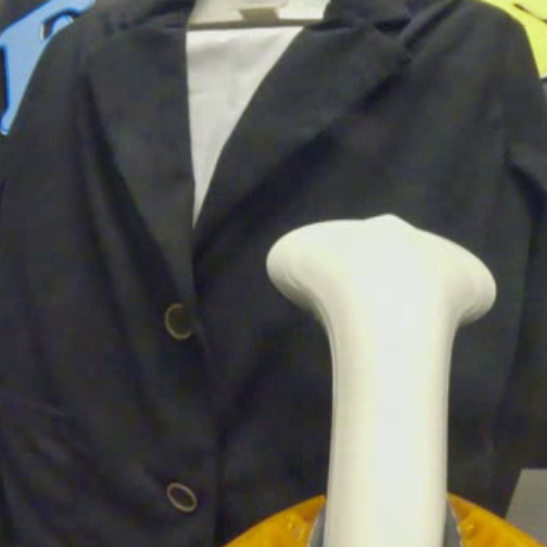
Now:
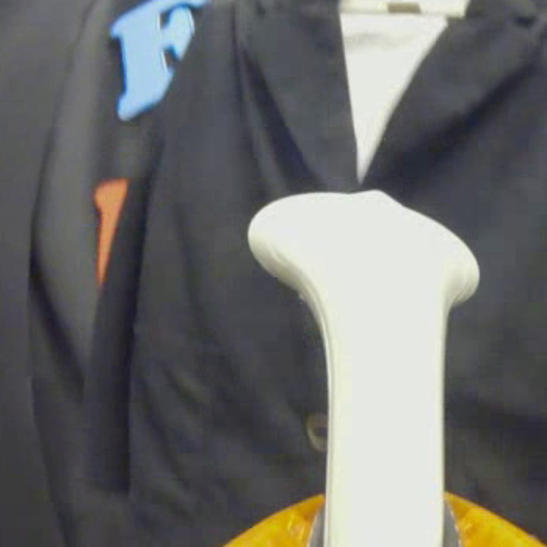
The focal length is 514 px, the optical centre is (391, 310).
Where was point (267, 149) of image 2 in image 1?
[98, 190]
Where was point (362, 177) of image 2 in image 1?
[197, 218]
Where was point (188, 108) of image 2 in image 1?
[27, 143]
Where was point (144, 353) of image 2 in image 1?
[2, 416]
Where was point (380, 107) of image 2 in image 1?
[217, 135]
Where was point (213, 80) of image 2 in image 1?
[52, 111]
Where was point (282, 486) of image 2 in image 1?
[151, 544]
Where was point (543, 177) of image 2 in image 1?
[401, 208]
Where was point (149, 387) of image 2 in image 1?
[12, 451]
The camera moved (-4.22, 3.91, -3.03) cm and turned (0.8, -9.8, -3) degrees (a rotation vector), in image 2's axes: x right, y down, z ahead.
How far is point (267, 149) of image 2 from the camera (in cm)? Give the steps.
In image 1: (98, 190)
Lens distortion: too large to triangulate
Estimated depth ≈ 35.0 cm
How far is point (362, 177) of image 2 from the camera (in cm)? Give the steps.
In image 1: (197, 218)
Lens distortion: too large to triangulate
Estimated depth ≈ 33.1 cm
